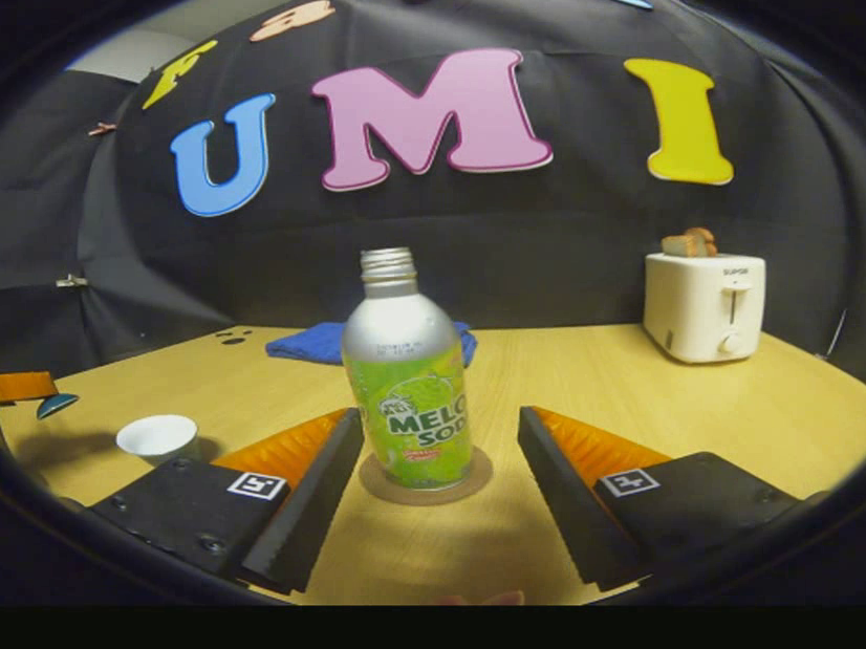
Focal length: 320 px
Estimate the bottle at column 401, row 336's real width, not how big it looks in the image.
60 millimeters
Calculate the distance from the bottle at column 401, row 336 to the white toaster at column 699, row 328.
374 millimeters
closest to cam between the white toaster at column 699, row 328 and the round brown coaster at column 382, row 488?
The round brown coaster
